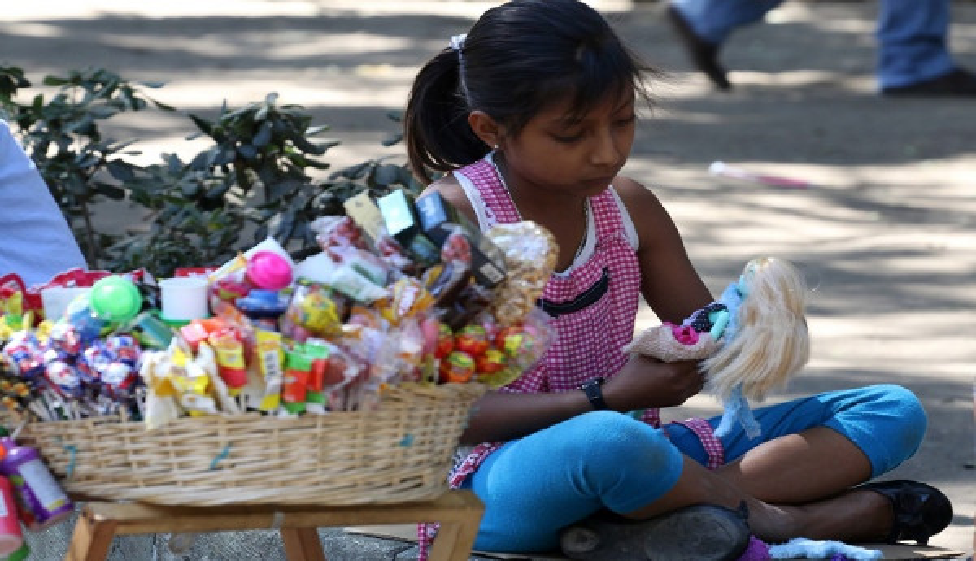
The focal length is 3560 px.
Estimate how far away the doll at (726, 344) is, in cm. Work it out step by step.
Edges: (623, 352), (804, 283)
True size ~ 30.4 cm
Size in the image = sqrt((804 - 623)**2 + (352 - 283)**2) = 194 px
Distance from the camera = focal length * true size / size in the image = 3560 * 30.4 / 194 = 557.9 cm
